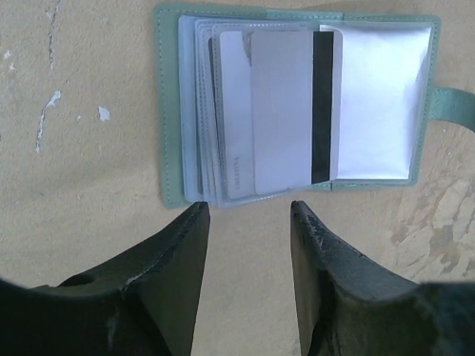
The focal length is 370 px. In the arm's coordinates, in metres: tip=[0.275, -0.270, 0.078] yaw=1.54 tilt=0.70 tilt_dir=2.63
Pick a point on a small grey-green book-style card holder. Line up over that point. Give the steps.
Small grey-green book-style card holder: pixel (385, 109)
Where the gripper would land: (218, 175)
Offset right in the picture ≈ 0.096 m
Offset up in the picture ≈ 0.032 m
Picture right, in the arm's axes = (cos(yaw), sin(yaw)) = (cos(1.54), sin(1.54)) = (0.031, 1.000)
Picture up, in the arm's axes = (-sin(yaw), cos(yaw)) = (-1.000, 0.031)
Move = offset right × picture right + offset up × picture up = 0.096 × (0.031, 1.000) + 0.032 × (-1.000, 0.031) = (-0.029, 0.097) m
Goal = tip + move = (0.275, -0.270) + (-0.029, 0.097) = (0.246, -0.173) m
Length of the move = √((-0.029)² + 0.097²) = 0.101 m
Lined up already (within 0.02 m)? 0.101 ≥ 0.02, so no
